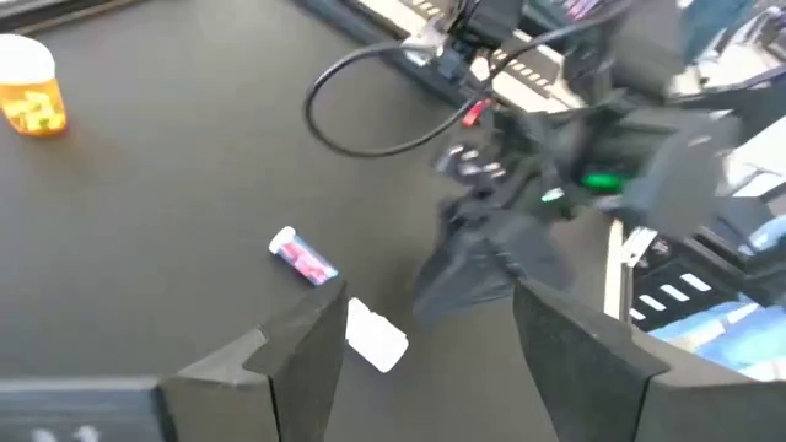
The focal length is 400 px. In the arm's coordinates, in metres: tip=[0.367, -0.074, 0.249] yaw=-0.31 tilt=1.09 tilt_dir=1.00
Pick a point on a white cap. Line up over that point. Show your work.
White cap: at (26, 55)
Going straight down, the gripper lands: below the picture
Error right in the picture: about -0.242 m
Error up in the picture: about 0.238 m
Picture right, in the arm's axes = (cos(yaw), sin(yaw)) = (cos(-0.31), sin(-0.31)) = (0.952, -0.305)
Picture up, in the arm's axes = (-sin(yaw), cos(yaw)) = (0.305, 0.952)
Move = error right * picture right + error up * picture up = -0.242 * (0.952, -0.305) + 0.238 * (0.305, 0.952) = (-0.158, 0.300) m
Target = tip + move = (0.367, -0.074) + (-0.158, 0.300) = (0.209, 0.226) m
Distance to move = sqrt((-0.158)^2 + 0.300^2) = 0.339 m
Lined up before moving (within 0.02 m)? 0.339 >= 0.02, so no
